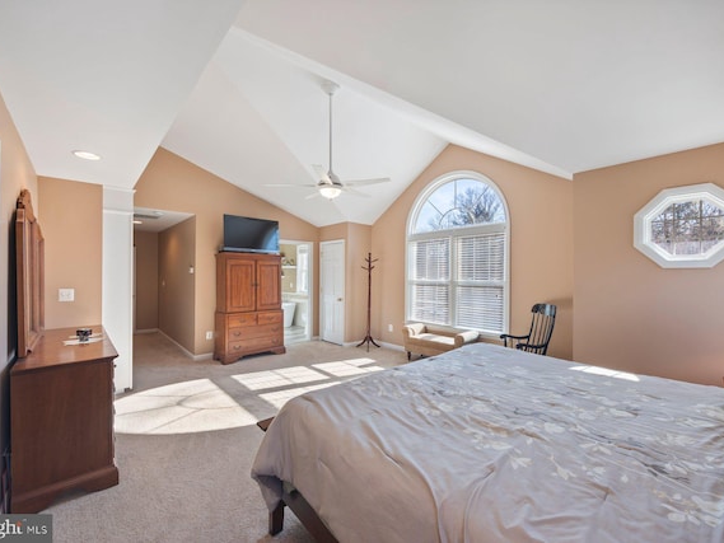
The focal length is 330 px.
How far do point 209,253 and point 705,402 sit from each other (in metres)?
5.60

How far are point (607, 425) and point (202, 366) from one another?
478 cm

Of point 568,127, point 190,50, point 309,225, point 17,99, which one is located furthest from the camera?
point 309,225

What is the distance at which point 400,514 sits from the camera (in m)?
1.00

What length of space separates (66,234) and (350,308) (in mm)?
3975

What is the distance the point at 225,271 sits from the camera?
5.01 meters

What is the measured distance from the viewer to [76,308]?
3.30m

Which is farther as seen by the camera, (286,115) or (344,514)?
(286,115)

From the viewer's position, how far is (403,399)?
1.70 meters

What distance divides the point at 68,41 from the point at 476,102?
2.21 m

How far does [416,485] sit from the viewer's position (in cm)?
103

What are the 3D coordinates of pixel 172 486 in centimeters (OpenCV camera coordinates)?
(-120, 136, 211)

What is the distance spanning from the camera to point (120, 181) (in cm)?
339

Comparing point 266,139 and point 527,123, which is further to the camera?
point 266,139

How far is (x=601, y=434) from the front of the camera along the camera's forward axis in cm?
131

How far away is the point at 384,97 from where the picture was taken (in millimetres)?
2665

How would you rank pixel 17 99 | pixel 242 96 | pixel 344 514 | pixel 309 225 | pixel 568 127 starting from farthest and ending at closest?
pixel 309 225
pixel 242 96
pixel 568 127
pixel 17 99
pixel 344 514

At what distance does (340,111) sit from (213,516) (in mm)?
3801

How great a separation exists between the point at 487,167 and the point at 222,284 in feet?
14.0

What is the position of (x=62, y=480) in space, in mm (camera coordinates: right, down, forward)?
(-1779, 1244, 2010)

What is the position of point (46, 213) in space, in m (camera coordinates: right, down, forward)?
(-2.96, -0.55, 3.17)

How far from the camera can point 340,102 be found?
3.66 m
